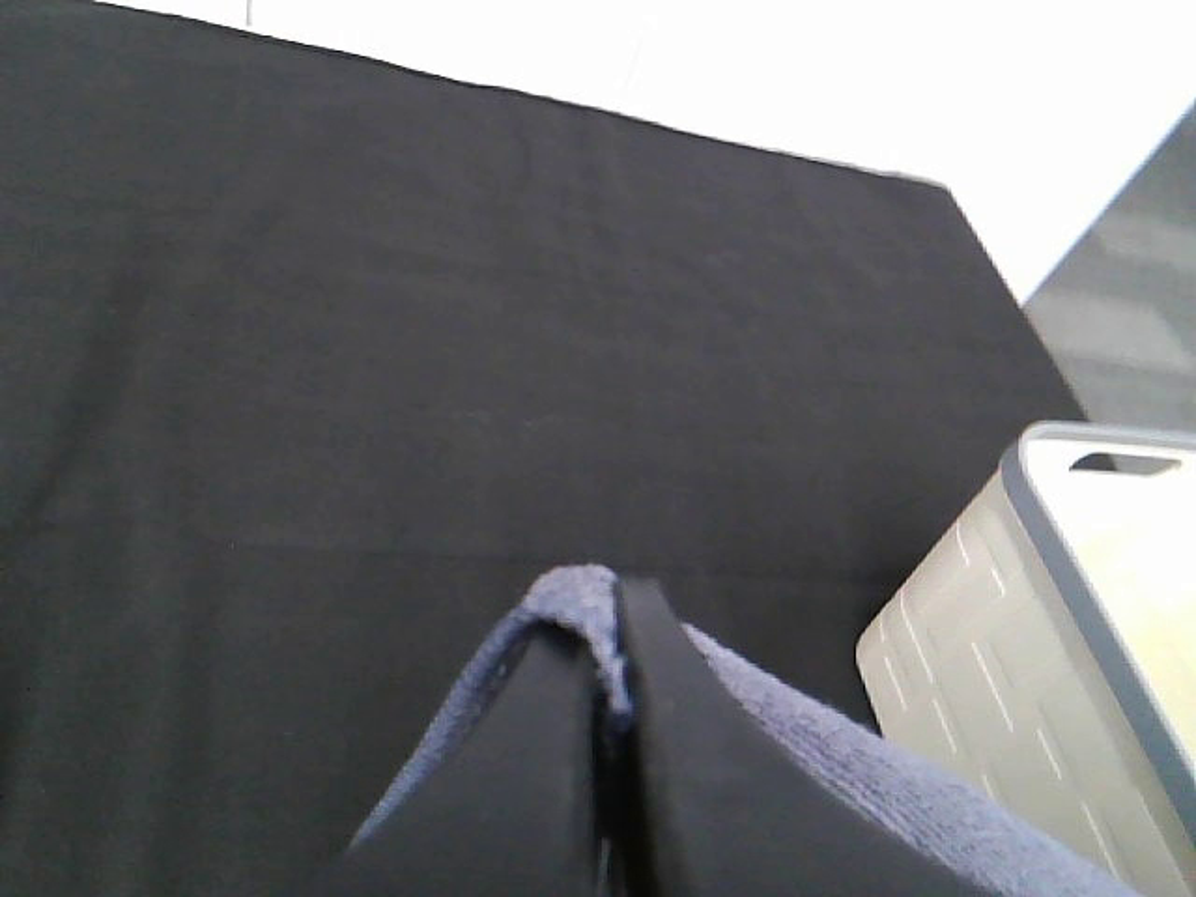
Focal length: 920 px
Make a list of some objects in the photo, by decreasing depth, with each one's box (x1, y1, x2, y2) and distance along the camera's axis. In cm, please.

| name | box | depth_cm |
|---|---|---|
| black tablecloth | [0, 2, 1078, 897] | 66.7 |
| white plastic basket | [858, 424, 1196, 897] | 48.5 |

